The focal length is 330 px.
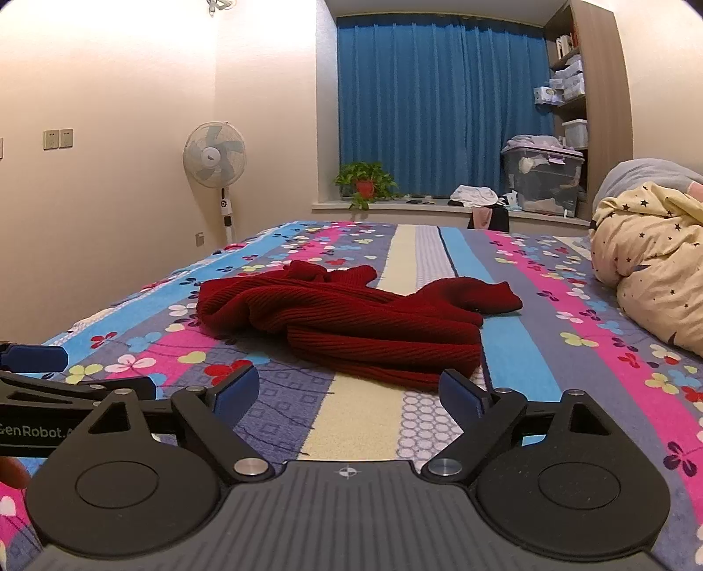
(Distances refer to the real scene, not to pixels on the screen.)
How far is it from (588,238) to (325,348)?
1.459 m

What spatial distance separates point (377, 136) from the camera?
8.114ft

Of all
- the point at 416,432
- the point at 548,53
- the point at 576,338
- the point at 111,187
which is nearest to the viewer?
the point at 416,432

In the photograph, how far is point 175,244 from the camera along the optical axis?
1851 millimetres

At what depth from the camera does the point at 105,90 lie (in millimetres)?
1083

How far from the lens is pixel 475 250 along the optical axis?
112.1 centimetres

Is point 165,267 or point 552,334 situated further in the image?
point 165,267

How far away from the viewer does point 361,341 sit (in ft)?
1.360

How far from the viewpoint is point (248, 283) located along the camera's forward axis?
50.9 centimetres

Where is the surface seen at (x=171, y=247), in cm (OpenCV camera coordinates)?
(-109.1, -28.8, 181.6)

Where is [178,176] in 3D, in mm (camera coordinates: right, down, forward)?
(-1075, -741, 1798)

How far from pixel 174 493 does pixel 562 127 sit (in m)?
3.016

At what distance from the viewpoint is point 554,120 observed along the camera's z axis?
207.0cm

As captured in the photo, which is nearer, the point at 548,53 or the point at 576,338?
the point at 576,338

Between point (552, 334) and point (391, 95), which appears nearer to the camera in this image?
point (552, 334)

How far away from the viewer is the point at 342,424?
32.9cm

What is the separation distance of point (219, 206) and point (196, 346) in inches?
74.51

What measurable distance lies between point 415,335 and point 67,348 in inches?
23.70

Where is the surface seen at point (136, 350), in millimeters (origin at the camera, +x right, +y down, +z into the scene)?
(-351, 94, 460)

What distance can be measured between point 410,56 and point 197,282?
8.351 feet

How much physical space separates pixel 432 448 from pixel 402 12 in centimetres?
310.4

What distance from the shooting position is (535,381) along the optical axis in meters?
0.383

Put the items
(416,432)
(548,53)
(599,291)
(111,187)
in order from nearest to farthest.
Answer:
(416,432), (599,291), (111,187), (548,53)
